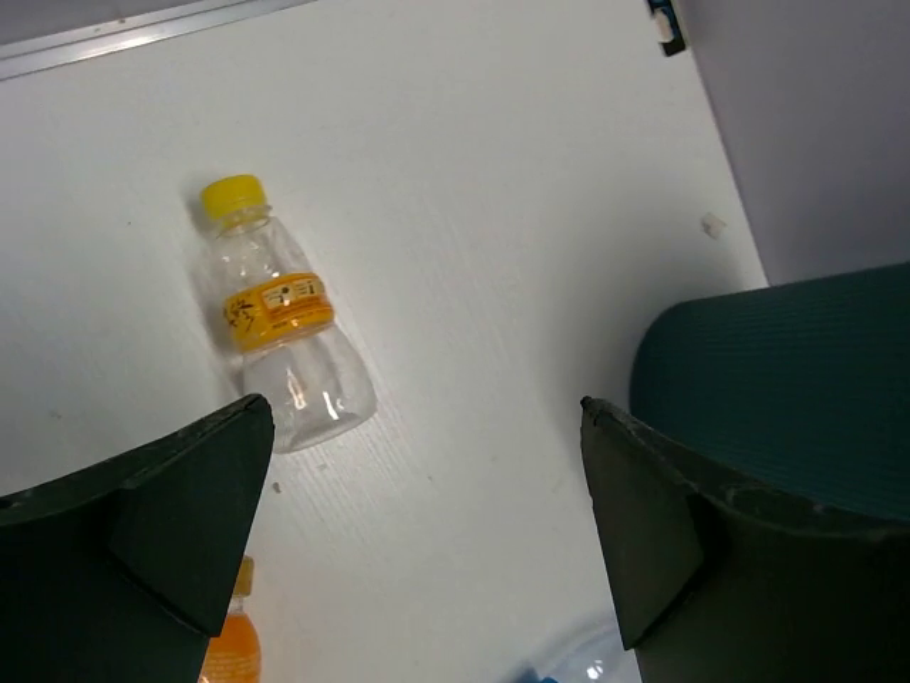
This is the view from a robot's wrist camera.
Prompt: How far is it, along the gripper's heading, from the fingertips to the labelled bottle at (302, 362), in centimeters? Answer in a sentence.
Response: The axial distance from the jaws to the labelled bottle at (302, 362) is 12.1 cm.

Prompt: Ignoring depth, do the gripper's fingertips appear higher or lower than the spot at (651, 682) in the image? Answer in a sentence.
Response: In the image, the gripper's fingertips appear higher than the spot at (651, 682).

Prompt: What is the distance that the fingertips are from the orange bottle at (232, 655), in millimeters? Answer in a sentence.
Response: Measured at the fingertips, my distance to the orange bottle at (232, 655) is 207 mm.

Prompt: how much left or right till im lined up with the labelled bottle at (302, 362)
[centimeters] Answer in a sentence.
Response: The arm's lateral step to align the jaws with the labelled bottle at (302, 362) is 8.0 cm to the left.

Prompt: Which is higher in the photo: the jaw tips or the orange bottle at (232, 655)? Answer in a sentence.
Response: The jaw tips are higher in the photo.

